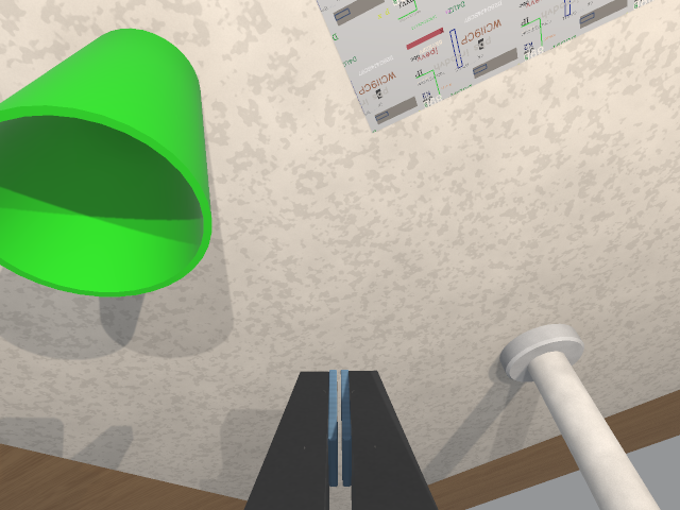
How much distance separates the camera from the cup at (102, 177)? Answer in a sentence.

The distance from the camera to the cup at (102, 177) comes out to 8.4 in.

What's the depth to the point at (606, 51)? Answer in a sentence.

Along the camera's viewing axis, the point at (606, 51) is 10.2 in out.

Depth check: is the point at (413, 223) in front of the point at (307, 40) from the camera's point of view? Write 1 for yes and 0 for no.

0

What's the camera depth reading for the point at (67, 350)? Answer in a sentence.

The camera is separated from the point at (67, 350) by 14.7 in.

How much depth separates the point at (251, 88) from the point at (36, 290)? Answer in a sentence.

The point at (36, 290) is farther from the camera than the point at (251, 88) by 3.1 in.

Say the depth of the point at (354, 356). Answer in a sentence.

The point at (354, 356) appears at a camera distance of 17.8 in.

